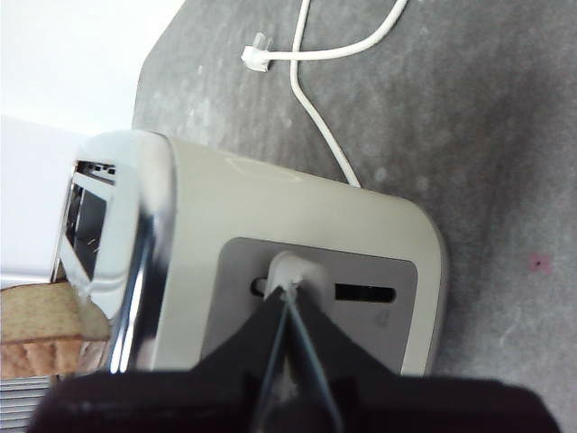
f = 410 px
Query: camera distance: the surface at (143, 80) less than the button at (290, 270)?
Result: Nope
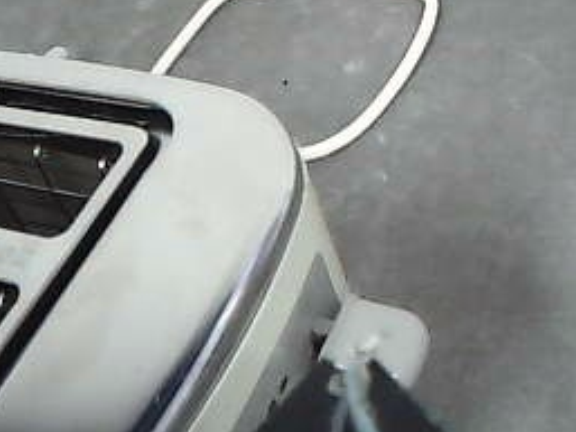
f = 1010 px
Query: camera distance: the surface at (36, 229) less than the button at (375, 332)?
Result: Nope
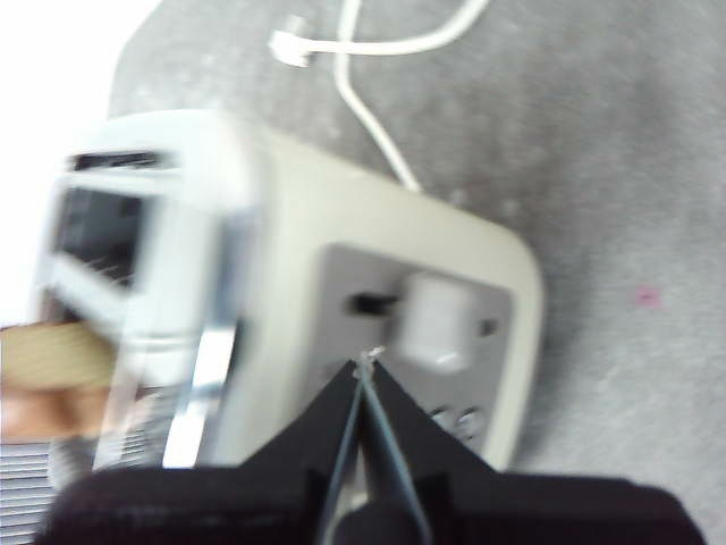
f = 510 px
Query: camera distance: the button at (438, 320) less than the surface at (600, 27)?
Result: Yep
